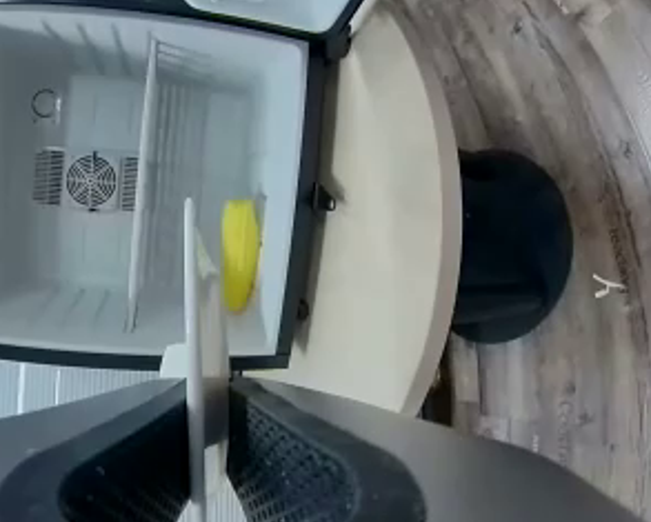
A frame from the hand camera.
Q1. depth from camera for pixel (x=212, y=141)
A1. 49.1 cm

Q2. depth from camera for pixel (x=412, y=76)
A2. 26.9 cm

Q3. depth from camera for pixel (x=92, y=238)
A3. 43.5 cm

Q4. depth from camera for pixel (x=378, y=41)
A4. 30.3 cm

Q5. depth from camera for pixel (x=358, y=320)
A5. 33.7 cm

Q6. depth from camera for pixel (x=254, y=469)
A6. 9.2 cm

